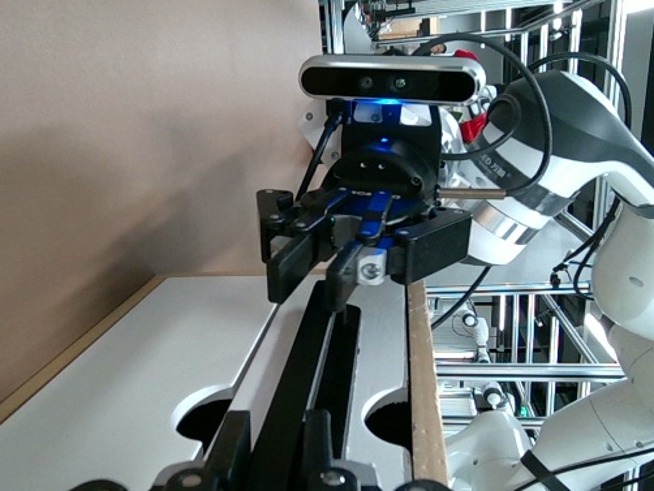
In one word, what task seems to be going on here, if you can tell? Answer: Unclear
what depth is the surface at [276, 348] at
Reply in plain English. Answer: Relative to the camera, the surface at [276, 348] sits at a depth of 0.273 metres.
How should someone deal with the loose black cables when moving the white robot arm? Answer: Keep them from snagging or pulling.
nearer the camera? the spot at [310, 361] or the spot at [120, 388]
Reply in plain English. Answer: Measured from the camera, the closer of the spot at [310, 361] and the spot at [120, 388] is the spot at [310, 361].
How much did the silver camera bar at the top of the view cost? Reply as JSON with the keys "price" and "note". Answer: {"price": null, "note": "The photo doesn't show what it cost."}
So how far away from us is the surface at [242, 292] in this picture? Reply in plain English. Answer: From the viewpoint of this photo, the surface at [242, 292] is 0.353 metres away.
